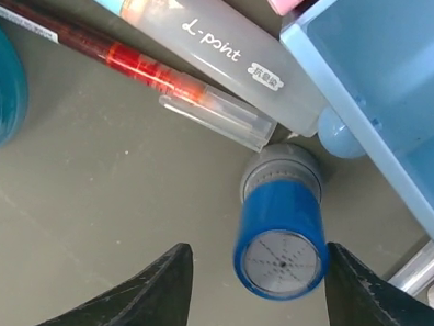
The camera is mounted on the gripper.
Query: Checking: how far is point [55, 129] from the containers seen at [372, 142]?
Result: 13.8 cm
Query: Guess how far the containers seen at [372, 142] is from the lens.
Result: 9.0 cm
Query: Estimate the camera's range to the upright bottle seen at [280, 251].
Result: 12.3 cm
